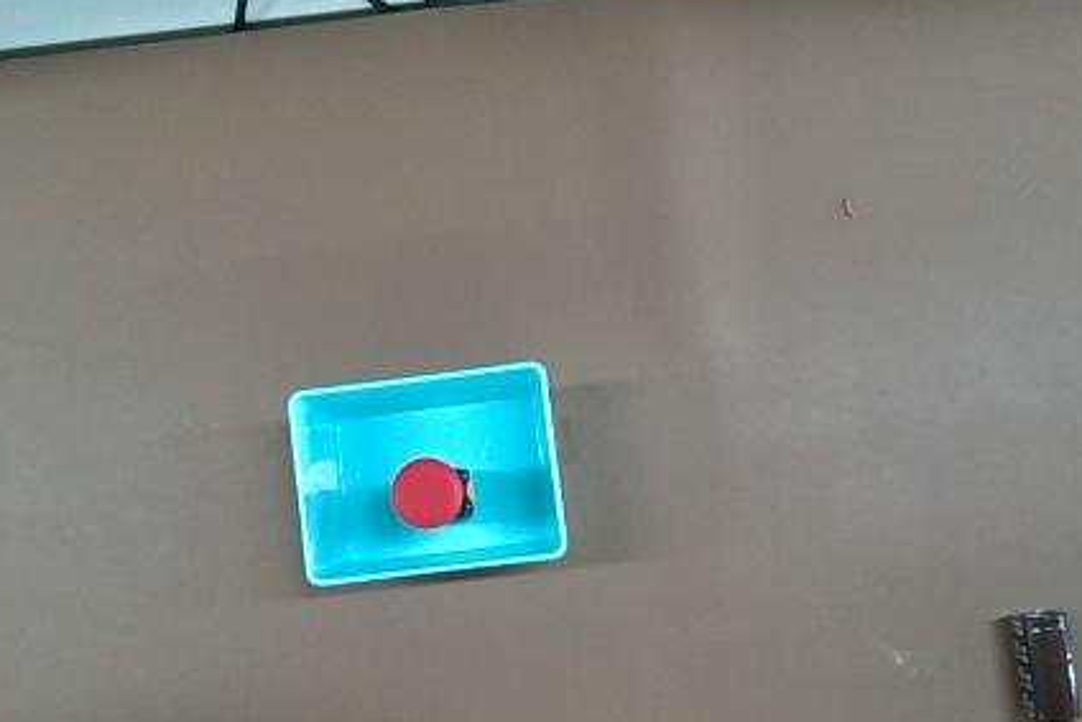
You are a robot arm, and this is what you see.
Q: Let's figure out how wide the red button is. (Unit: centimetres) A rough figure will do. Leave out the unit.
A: 4
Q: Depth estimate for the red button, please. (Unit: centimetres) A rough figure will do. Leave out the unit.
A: 53
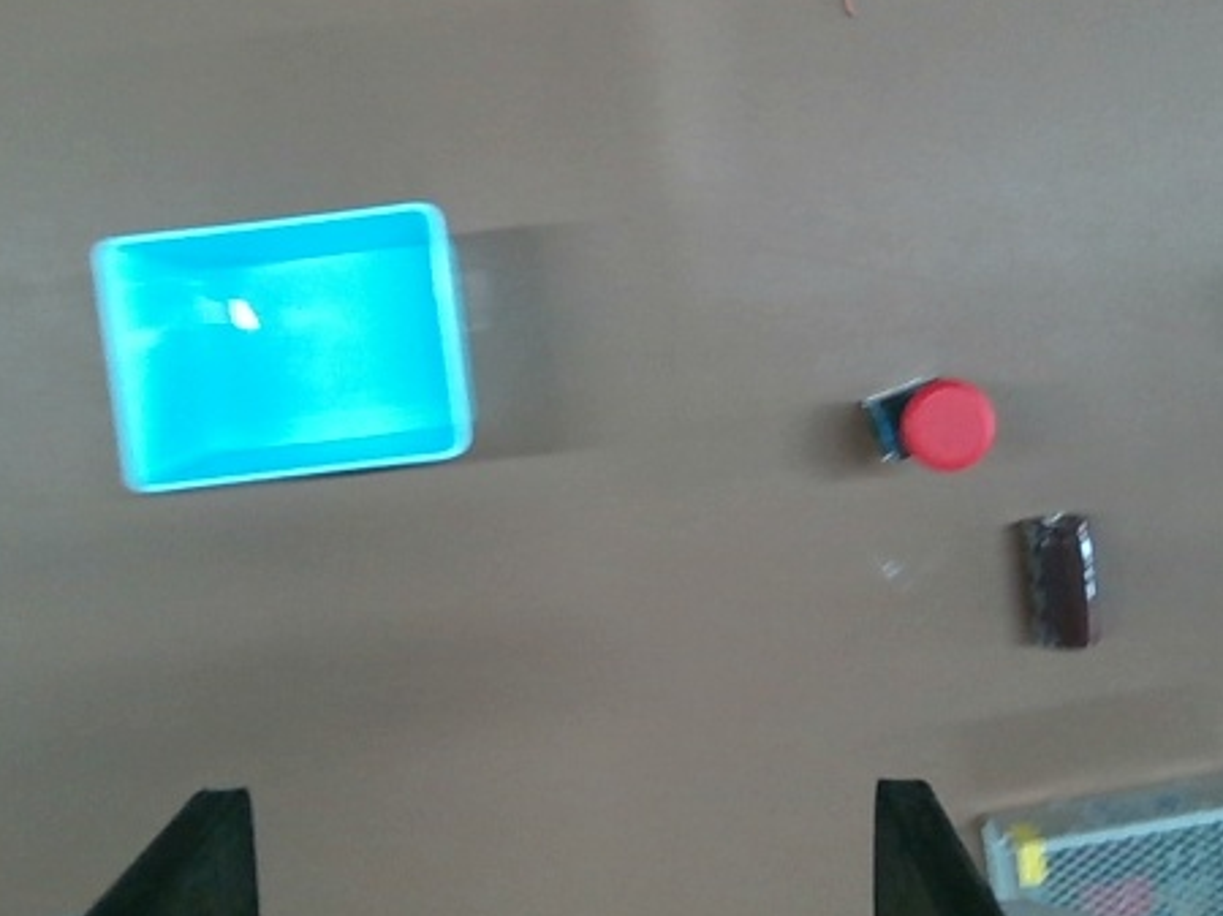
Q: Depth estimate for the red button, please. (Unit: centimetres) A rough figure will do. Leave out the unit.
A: 44
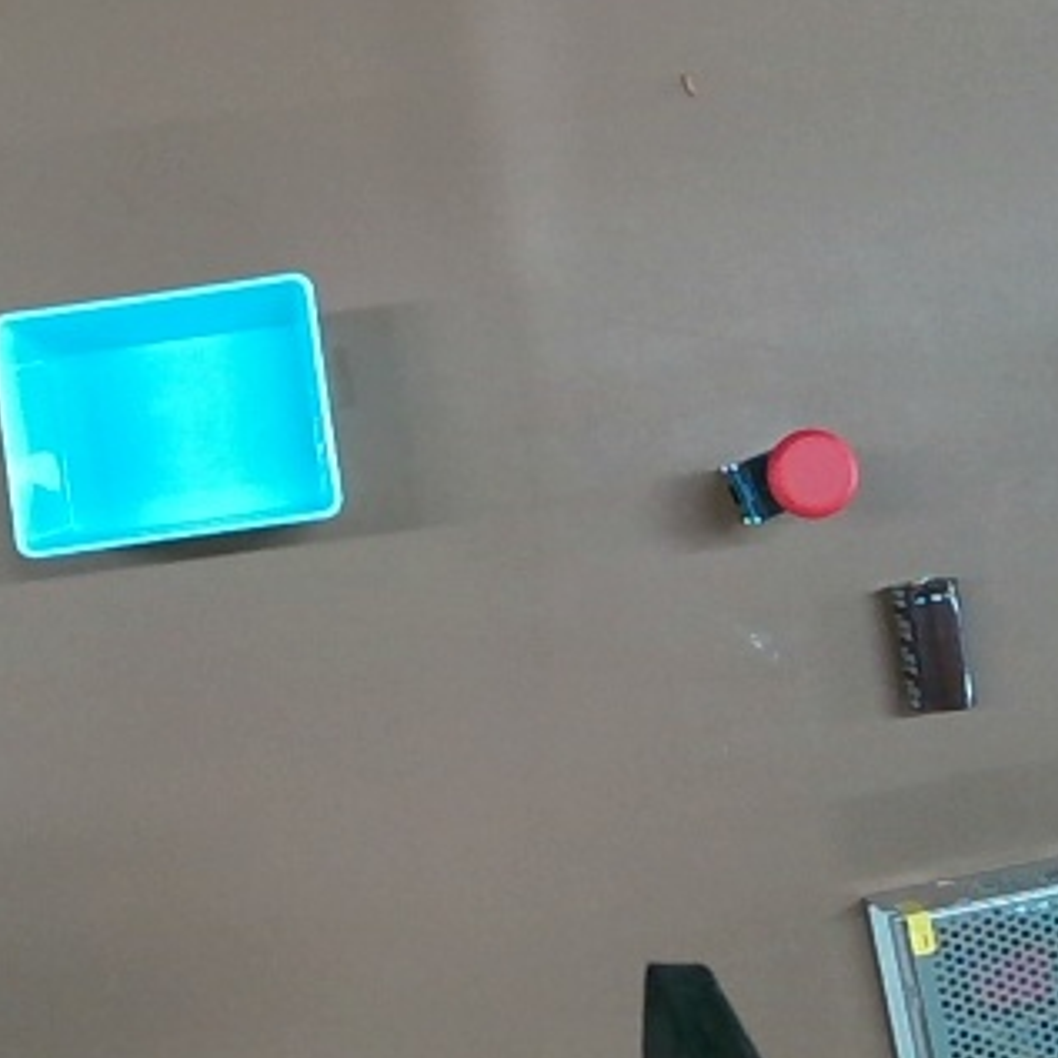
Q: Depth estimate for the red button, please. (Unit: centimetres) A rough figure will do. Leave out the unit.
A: 55
